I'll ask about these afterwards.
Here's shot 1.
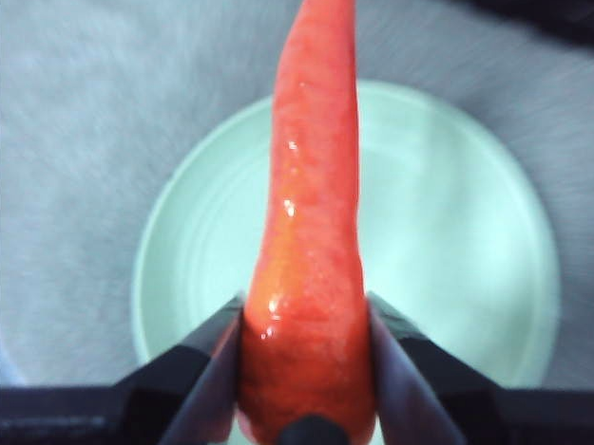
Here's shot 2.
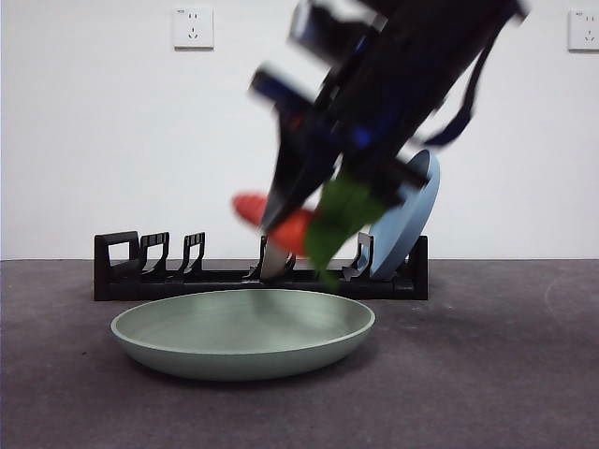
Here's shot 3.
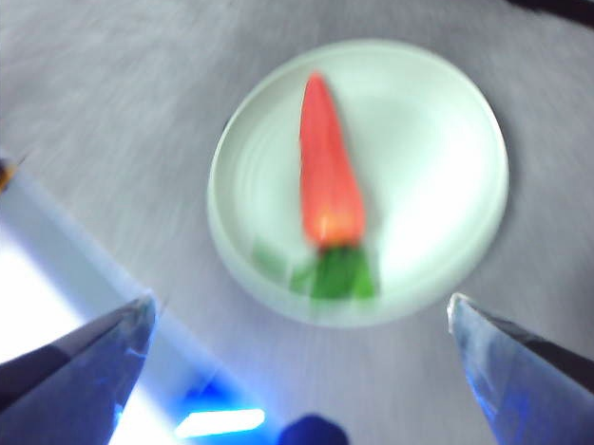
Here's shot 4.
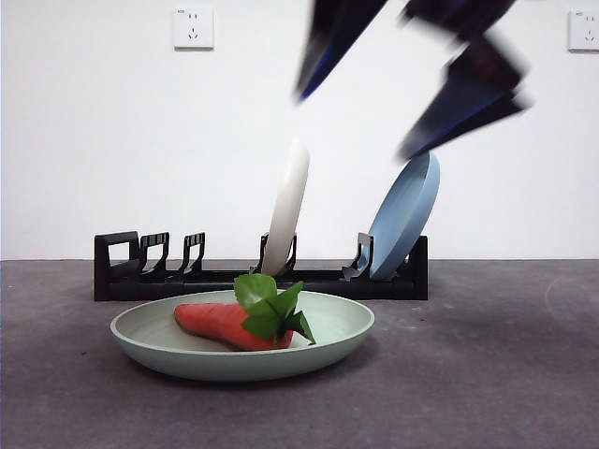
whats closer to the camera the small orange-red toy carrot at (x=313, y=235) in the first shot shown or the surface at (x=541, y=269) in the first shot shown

The small orange-red toy carrot at (x=313, y=235) in the first shot shown.

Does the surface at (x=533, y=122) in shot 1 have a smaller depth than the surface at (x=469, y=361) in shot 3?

No.

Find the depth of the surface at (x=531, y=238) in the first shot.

20.8 centimeters.

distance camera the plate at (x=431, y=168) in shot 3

29.3 centimeters.

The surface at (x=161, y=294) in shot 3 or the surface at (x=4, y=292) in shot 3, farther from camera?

The surface at (x=4, y=292) in shot 3.

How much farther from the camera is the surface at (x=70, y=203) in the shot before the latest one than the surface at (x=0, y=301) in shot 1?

9.3 centimeters.

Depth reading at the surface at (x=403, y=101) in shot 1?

25.2 centimeters.

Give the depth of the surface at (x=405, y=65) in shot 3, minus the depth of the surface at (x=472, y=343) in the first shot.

10.6 centimeters.

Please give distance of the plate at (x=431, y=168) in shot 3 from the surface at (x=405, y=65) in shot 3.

7.7 centimeters.

